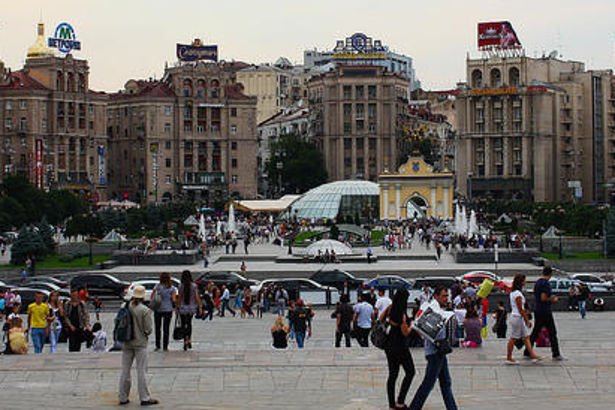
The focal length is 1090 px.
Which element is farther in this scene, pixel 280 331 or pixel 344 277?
pixel 344 277

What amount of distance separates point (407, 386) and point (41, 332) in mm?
9747

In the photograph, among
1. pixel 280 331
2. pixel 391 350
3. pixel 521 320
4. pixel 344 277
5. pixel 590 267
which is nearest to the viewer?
pixel 391 350

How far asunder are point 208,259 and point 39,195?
26.9m

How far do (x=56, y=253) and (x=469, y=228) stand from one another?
26.8 meters

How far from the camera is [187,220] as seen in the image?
77095mm

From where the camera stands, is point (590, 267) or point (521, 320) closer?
point (521, 320)

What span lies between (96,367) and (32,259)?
114 feet

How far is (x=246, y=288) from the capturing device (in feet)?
114

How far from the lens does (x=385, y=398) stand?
12.4 meters

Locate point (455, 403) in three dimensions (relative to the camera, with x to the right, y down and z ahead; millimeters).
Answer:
(1574, 2106, 11600)

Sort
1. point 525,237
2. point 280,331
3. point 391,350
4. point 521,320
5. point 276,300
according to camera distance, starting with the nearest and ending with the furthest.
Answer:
point 391,350 → point 521,320 → point 280,331 → point 276,300 → point 525,237

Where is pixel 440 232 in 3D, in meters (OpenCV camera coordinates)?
(8.70, 1.81, 71.04)

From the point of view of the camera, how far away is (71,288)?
114 ft

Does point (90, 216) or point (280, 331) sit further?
point (90, 216)

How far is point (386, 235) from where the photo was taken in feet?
205

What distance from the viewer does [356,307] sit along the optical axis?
1910 cm

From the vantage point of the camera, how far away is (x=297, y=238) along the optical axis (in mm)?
68756

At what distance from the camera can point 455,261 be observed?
51.6m

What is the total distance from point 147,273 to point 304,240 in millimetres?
22840

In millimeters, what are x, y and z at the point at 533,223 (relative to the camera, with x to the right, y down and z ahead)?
(16386, 1361, 78666)

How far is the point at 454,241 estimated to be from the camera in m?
60.9

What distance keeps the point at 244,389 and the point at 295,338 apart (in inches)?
314
